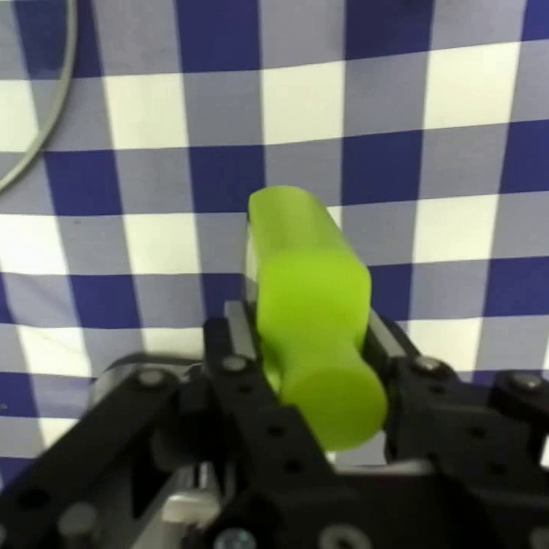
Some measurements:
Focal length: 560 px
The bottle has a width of 3.1 cm.
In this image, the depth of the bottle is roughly 14.9 cm.
